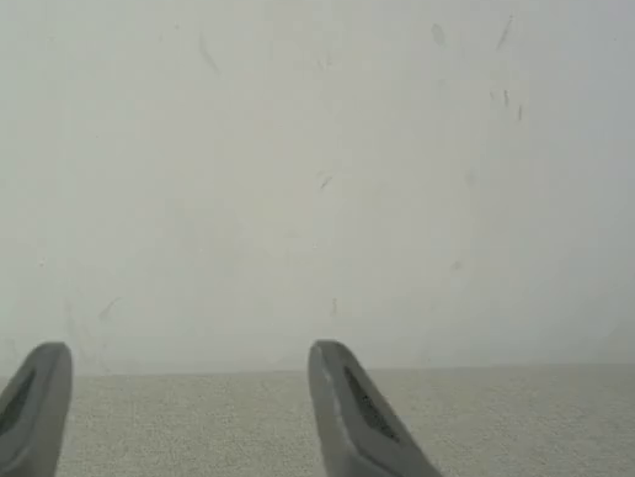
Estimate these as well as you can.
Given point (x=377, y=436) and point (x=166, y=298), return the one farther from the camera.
point (x=166, y=298)
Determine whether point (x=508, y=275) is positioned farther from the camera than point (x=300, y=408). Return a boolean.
true
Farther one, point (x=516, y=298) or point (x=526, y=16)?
point (x=516, y=298)
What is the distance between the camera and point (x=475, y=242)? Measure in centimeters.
63.7 centimetres
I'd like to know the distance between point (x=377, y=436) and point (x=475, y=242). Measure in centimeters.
57.6 centimetres
